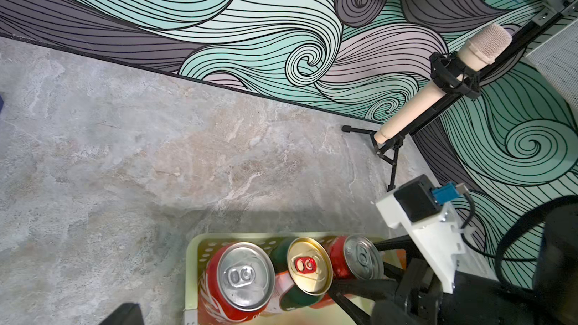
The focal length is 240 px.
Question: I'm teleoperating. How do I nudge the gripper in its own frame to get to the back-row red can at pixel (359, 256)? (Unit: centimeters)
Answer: The gripper should go 11.4 cm right, 10.3 cm down and 13.6 cm forward.

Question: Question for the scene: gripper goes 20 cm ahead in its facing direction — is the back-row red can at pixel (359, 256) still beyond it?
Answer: No.

